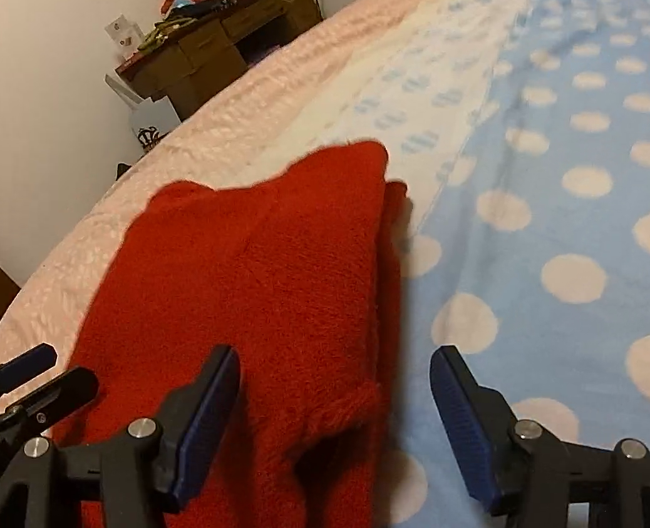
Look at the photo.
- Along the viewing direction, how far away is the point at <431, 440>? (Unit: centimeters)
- 12.6 cm
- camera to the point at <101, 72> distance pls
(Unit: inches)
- 62.0 in
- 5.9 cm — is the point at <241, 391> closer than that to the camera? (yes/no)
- No
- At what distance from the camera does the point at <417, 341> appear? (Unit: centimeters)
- 15.9 cm
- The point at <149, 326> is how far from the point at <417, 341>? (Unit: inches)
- 5.1 in
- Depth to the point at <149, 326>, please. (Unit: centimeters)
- 17.7 cm
